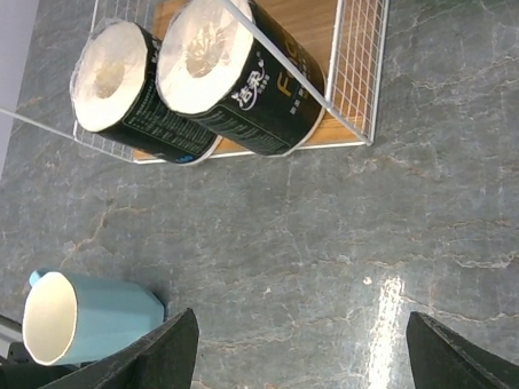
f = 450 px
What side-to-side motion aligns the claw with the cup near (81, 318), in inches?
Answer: left 7.4 in
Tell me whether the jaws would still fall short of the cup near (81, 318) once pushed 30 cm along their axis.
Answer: no
